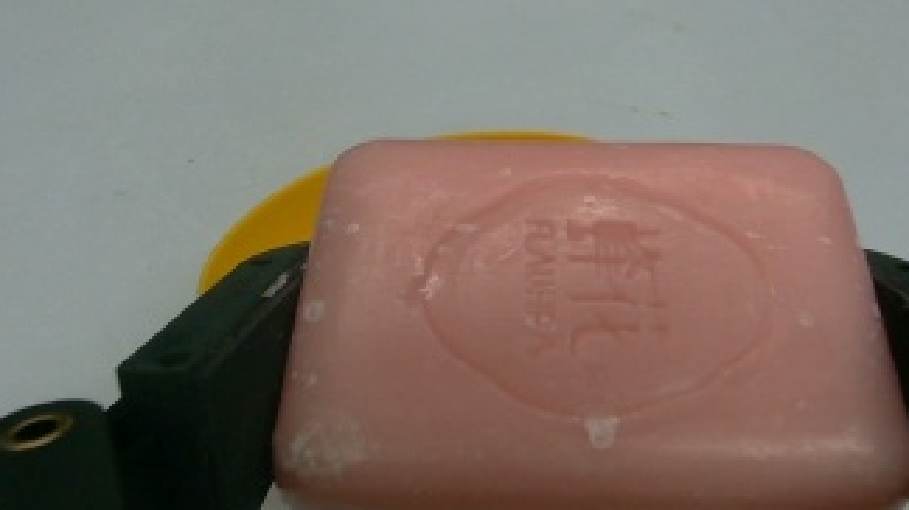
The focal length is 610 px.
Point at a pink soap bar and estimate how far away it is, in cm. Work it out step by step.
Location: (590, 351)
Edges: (297, 329), (883, 335)
Size in pixels = sqrt((883 - 297)**2 + (335 - 329)**2) = 586 px
True size ~ 6.6 cm
Distance = focal length * true size / size in pixels = 610 * 6.6 / 586 = 6.9 cm
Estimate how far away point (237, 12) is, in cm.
29.4
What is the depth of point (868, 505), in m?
0.06
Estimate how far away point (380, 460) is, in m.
0.06
